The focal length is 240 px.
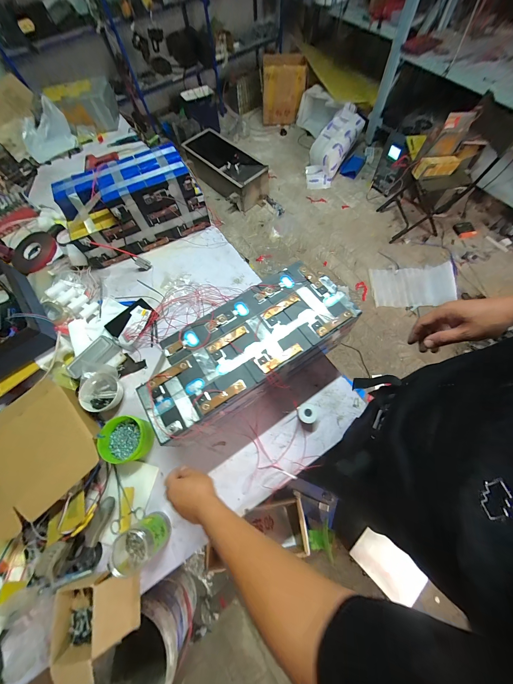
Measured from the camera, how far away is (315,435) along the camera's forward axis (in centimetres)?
68.3

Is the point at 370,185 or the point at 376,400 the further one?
the point at 370,185

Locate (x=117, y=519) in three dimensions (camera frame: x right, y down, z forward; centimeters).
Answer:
(-36.1, 46.2, 62.5)

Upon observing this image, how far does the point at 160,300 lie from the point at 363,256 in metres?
1.536

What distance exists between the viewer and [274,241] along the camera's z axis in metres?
1.887

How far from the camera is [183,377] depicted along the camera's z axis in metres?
0.553

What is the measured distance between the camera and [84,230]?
835 millimetres

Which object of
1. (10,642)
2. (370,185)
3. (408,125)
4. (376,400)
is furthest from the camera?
(370,185)

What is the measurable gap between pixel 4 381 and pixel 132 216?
65.8 centimetres

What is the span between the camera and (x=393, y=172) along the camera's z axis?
1.772 m

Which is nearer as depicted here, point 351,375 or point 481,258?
point 351,375

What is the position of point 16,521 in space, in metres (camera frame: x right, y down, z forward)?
(-0.552, 0.413, 0.551)

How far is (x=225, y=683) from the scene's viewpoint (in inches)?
39.61

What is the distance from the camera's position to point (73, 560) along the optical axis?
22.55 inches

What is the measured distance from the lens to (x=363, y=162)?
2.125m

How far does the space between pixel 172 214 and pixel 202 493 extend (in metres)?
0.887

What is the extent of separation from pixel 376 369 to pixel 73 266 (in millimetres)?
1595

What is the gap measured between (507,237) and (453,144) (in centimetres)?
83.9

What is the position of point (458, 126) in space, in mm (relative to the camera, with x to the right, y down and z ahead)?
(1091, -1163, 1295)

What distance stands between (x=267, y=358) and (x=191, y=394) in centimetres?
19.1

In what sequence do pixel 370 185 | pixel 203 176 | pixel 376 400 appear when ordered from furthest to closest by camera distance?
1. pixel 203 176
2. pixel 370 185
3. pixel 376 400

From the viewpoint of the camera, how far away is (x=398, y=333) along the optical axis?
155.2 cm

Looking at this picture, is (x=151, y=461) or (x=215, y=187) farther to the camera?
(x=215, y=187)
